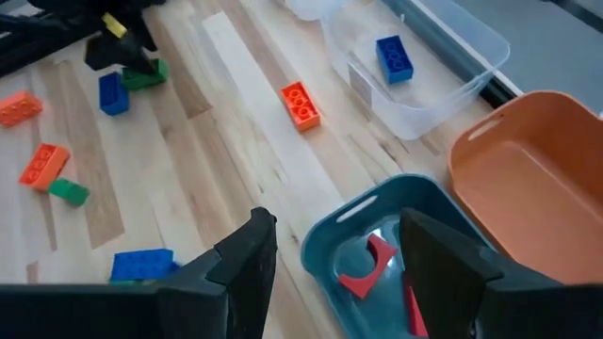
is the small blue block near <397, 67> on the gripper's right side Yes
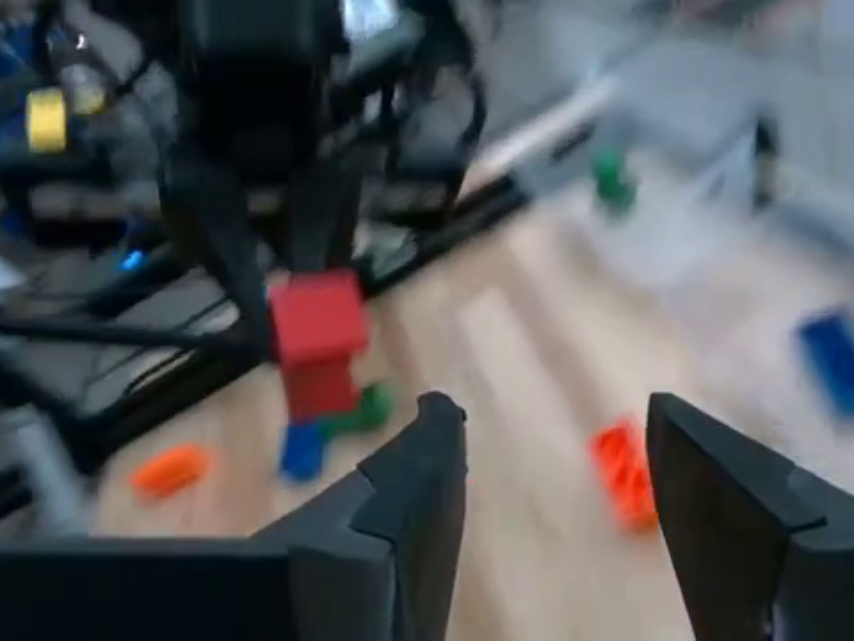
is the yellow tag near <43, 134> on the gripper's right side No
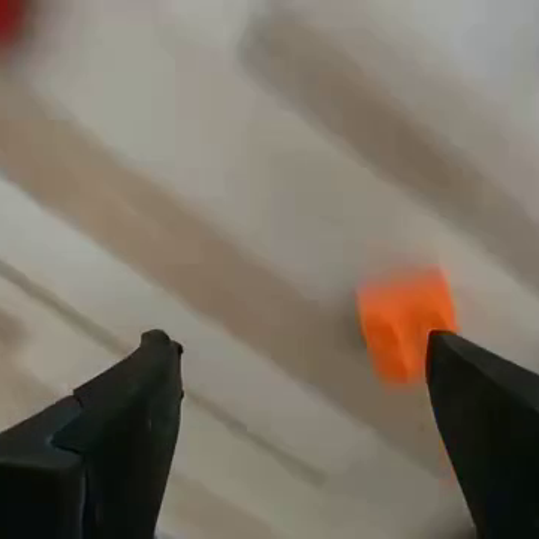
is the orange block near <404, 304> on the gripper's right side Yes
